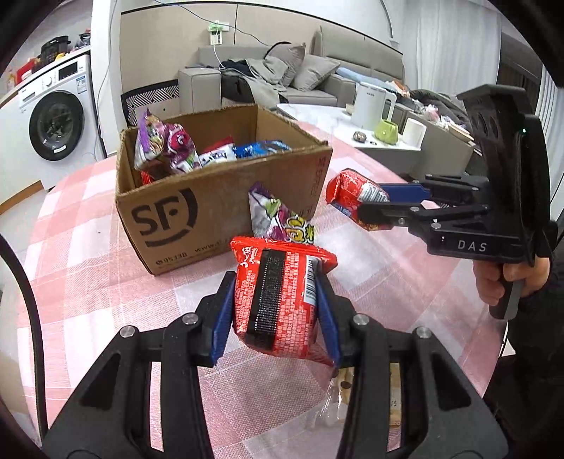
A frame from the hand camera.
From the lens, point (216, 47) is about 178 cm away.
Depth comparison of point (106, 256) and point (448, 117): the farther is point (448, 117).
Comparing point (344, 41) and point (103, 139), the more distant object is point (344, 41).
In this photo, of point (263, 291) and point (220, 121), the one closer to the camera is point (263, 291).
